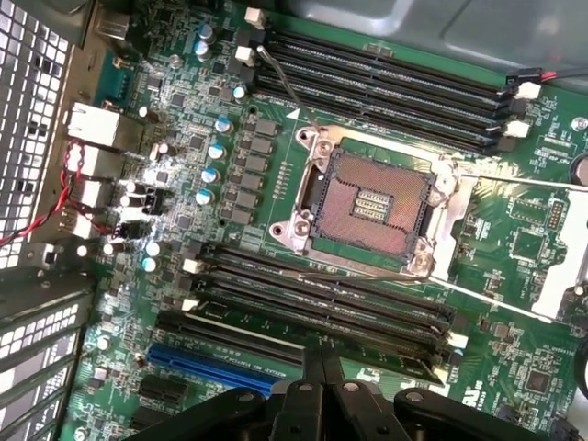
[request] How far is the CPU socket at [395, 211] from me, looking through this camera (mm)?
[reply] about 204 millimetres
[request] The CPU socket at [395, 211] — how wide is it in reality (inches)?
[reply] about 3.4 inches
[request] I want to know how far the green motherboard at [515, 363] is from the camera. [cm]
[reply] about 20.6 centimetres
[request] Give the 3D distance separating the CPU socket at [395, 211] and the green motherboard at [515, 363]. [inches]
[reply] about 4.4 inches
